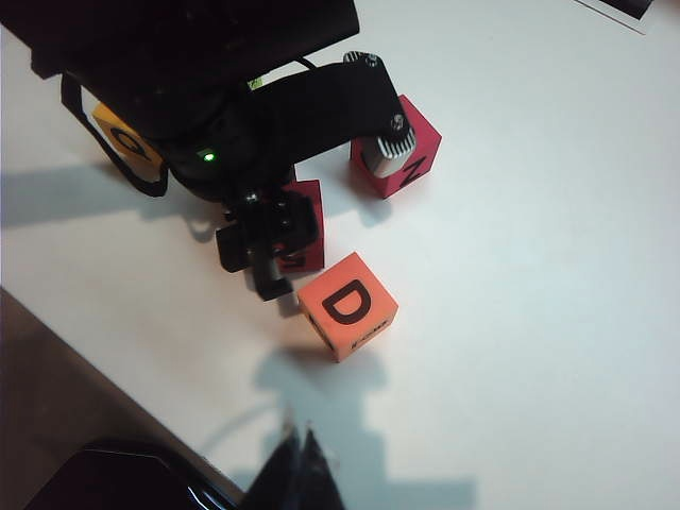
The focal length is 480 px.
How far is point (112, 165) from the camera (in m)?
0.418
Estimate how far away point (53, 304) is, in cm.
37.5
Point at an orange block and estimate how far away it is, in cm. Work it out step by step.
Position in the image: (345, 303)
Edges: (315, 328), (380, 283)
Size in the image = √((380 − 315)² + (328 − 283)²) = 79 px
Actual size ≈ 5.4 cm
Distance = focal length × actual size ÷ size in the image = 480 × 5.4 ÷ 79 = 32.8 cm
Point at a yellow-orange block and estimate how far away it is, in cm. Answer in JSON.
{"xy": [121, 135], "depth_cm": 38.5}
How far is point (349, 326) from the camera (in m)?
0.322
